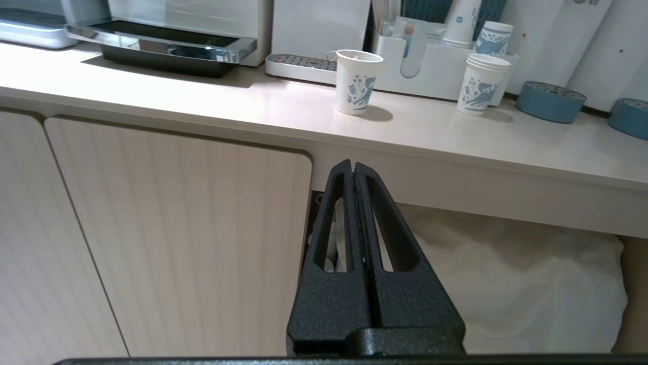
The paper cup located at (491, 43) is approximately 5.6 cm in width.
